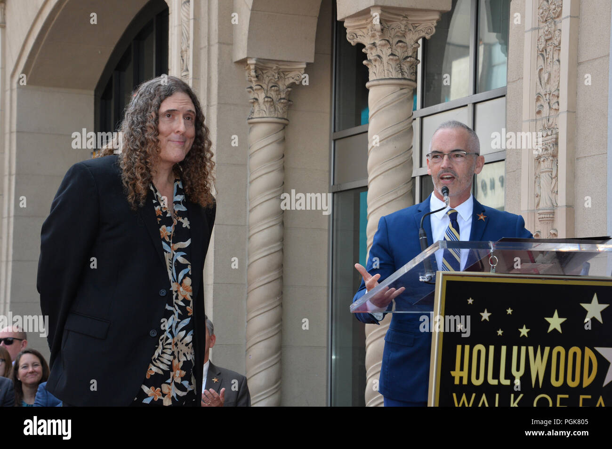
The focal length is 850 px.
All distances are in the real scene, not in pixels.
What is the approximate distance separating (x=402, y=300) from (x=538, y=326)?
26.3 inches

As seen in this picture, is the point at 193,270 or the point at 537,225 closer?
the point at 193,270

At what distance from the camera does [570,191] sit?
604cm

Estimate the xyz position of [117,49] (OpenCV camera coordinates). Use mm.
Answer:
(-3747, -3490, 16906)

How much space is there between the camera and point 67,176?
2885 millimetres

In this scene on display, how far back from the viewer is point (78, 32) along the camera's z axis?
15664 millimetres

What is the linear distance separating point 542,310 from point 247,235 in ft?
26.7

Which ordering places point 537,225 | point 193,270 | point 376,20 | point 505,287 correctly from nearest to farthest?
1. point 505,287
2. point 193,270
3. point 537,225
4. point 376,20

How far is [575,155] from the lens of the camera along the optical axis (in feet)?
19.9

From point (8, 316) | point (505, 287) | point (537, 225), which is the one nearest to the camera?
point (505, 287)

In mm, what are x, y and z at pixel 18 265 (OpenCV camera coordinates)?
(-5453, 777, 16141)

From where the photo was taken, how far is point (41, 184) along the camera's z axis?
16.5 metres

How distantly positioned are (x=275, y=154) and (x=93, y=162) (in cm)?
746

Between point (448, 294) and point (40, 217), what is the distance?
1505 centimetres

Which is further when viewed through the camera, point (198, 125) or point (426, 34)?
point (426, 34)

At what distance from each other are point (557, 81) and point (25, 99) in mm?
12699

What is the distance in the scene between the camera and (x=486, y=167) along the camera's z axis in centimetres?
859

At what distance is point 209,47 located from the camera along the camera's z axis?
10461 mm

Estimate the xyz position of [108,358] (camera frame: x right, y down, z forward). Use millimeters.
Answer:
(-634, 433, 2736)

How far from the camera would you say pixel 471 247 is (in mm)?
2504

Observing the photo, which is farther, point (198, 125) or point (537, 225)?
point (537, 225)

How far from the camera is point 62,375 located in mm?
2736

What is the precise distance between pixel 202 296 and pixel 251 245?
7.35 meters
